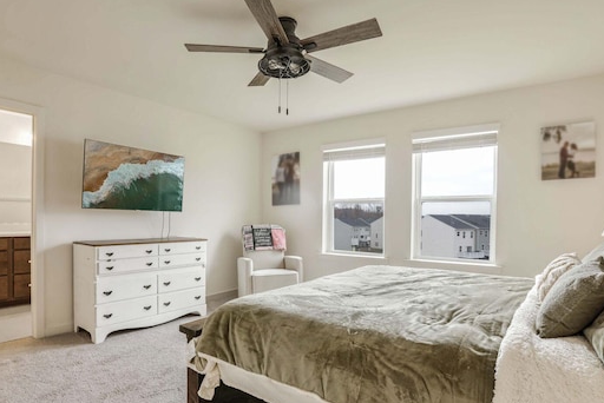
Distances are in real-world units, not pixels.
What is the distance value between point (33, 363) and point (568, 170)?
499 centimetres

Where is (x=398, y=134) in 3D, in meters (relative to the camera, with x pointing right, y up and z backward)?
(1.18, 0.82, -4.29)

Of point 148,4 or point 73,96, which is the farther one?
point 73,96

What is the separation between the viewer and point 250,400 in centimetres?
194

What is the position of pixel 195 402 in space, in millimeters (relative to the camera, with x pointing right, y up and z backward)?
(-591, -1110, -1800)

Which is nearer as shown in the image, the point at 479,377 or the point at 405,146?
the point at 479,377

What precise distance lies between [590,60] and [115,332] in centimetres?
492

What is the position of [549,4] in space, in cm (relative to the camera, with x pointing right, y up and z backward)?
(152, 122, -221)

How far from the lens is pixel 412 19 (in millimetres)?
2367

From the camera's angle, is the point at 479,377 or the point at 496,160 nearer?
the point at 479,377

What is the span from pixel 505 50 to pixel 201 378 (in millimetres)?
3227

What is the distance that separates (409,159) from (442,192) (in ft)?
1.81

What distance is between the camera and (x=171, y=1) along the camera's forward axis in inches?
84.6

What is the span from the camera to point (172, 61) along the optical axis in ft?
9.71

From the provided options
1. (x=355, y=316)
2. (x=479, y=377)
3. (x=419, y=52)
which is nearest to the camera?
(x=479, y=377)

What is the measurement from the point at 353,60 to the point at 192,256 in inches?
104

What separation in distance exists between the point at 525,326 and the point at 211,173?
4.11 m

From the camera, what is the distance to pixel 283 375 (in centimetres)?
146

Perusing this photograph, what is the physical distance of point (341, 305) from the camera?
68.3 inches

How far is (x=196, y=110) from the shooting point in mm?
4373

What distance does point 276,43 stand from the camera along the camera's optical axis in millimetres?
2149

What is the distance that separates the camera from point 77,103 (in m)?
3.38

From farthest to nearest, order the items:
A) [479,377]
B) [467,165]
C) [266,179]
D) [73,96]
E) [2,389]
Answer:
[266,179], [467,165], [73,96], [2,389], [479,377]
